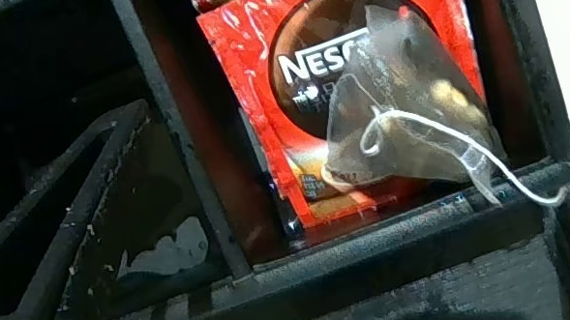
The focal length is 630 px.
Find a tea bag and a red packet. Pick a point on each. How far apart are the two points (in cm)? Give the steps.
Tea bag: pixel (408, 110), depth: about 15.4 cm
Red packet: pixel (306, 51), depth: about 16.1 cm
Difference across the image: about 3.0 cm
Depth difference = 16.1 - 15.4 = 0.7 cm
Distance = sqrt(difference across the image^2 + depth difference^2) = sqrt(3.0^2 + 0.7^2) = 3.1 cm
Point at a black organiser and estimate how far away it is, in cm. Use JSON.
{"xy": [336, 256], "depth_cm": 14.6}
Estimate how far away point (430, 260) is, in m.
0.203
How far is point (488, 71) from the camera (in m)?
0.161
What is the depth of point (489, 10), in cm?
14.8
